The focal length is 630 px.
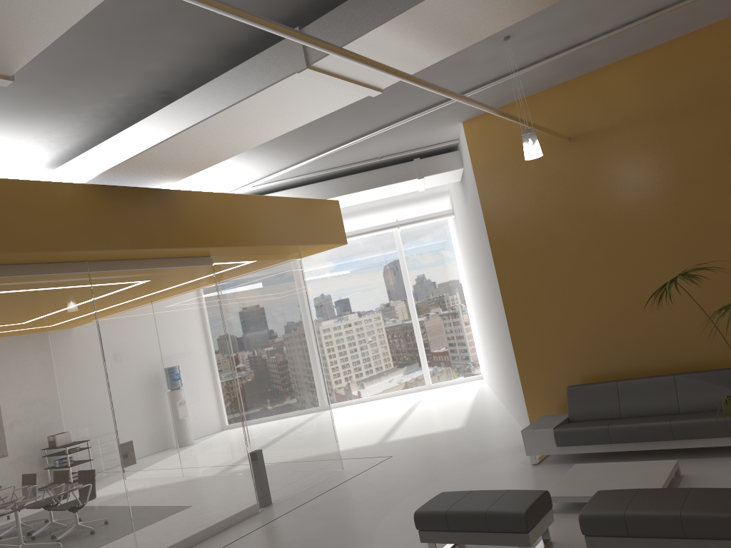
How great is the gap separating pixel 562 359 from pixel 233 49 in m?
5.55

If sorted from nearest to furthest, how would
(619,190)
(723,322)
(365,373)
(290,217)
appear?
1. (723,322)
2. (619,190)
3. (290,217)
4. (365,373)

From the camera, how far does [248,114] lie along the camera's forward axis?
5530 millimetres

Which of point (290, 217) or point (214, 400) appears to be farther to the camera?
point (290, 217)

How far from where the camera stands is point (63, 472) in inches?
240

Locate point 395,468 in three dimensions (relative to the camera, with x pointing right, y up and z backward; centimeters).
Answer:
(41, -268, -872)

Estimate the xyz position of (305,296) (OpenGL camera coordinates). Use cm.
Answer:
(-89, -34, -948)

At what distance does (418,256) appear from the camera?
16.9 metres

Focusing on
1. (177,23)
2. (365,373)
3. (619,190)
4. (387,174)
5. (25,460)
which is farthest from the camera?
(365,373)

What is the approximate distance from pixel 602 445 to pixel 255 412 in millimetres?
4217

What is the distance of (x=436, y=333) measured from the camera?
16697 millimetres

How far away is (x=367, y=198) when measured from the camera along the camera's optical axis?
1073 centimetres

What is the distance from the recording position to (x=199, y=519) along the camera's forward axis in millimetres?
7204

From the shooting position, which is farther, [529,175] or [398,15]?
[529,175]

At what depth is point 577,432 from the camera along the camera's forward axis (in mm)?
7064

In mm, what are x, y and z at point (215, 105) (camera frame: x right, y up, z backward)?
(-1267, 1424, -5362)

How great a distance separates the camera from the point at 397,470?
8.58m

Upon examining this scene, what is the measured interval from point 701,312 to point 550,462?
2.44 m

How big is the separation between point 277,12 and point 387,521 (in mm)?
4917

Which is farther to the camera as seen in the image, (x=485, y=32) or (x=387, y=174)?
(x=387, y=174)

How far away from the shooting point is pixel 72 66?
16.5 ft

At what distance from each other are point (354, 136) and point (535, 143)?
119 inches

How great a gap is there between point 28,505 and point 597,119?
745 cm
